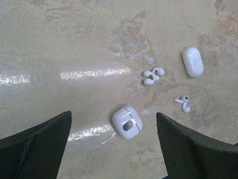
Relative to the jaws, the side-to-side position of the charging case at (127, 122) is 1.9 cm right.
